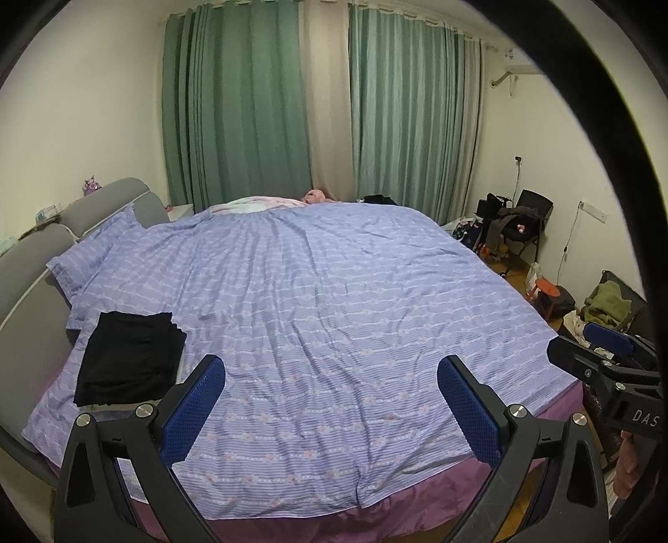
Query: Find the depth of the point at (224,183).
Result: Depth: 2.1m.
Query: Who is nearer to the camera, the folded pants at pixel (130,359) or the bedspread at pixel (334,293)?
Result: The folded pants, I think.
Query: How far away does the point at (186,150) sit from the point where this was shot?
Result: Its depth is about 1.8m.
